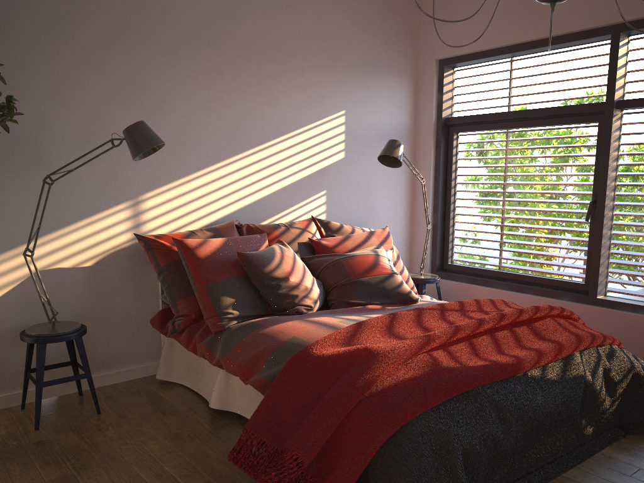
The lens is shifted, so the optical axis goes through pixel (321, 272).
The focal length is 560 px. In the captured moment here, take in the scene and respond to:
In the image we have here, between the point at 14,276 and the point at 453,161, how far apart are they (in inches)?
142

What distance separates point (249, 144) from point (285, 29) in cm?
90

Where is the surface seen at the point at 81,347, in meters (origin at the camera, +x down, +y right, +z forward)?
(0.41, -1.32, 3.06)

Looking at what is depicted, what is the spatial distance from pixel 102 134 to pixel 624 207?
11.6 ft

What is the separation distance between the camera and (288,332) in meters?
2.89

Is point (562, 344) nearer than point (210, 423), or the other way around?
point (562, 344)

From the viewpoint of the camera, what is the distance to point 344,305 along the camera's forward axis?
344cm

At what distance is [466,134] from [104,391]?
3574 mm

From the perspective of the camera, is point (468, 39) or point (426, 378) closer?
point (426, 378)

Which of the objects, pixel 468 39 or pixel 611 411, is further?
pixel 468 39

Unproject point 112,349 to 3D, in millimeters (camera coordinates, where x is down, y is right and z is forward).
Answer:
(500, -1344, 3578)

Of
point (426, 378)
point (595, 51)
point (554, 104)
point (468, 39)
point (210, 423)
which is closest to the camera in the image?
point (426, 378)

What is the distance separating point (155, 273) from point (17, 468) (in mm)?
1477

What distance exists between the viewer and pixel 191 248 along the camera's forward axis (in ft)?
10.6

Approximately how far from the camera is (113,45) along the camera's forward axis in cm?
334

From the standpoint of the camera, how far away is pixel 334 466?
2.07 m

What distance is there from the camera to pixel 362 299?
137 inches

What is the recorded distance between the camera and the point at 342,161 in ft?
15.1

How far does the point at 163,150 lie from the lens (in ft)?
11.9

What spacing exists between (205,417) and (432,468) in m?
1.54

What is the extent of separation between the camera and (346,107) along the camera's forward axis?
4.55 metres

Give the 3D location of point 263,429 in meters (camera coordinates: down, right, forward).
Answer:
(0.66, -0.25, 2.33)

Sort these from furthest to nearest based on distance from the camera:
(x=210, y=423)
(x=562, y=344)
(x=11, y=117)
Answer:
(x=210, y=423) → (x=562, y=344) → (x=11, y=117)
